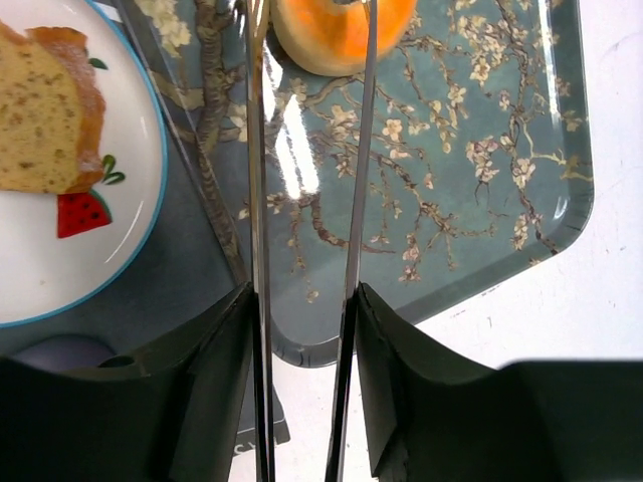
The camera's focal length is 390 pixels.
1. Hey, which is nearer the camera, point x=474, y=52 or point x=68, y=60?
Looks like point x=68, y=60.
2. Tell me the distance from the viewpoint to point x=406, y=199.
About 302 mm from the camera.
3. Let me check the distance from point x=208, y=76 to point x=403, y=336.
It's about 215 mm.
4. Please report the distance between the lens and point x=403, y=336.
92 mm or so.
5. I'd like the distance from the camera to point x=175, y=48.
Roughly 233 mm from the viewpoint.
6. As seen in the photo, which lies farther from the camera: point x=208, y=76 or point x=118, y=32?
Point x=208, y=76 is the more distant one.
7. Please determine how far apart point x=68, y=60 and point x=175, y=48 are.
Roughly 59 mm in a straight line.
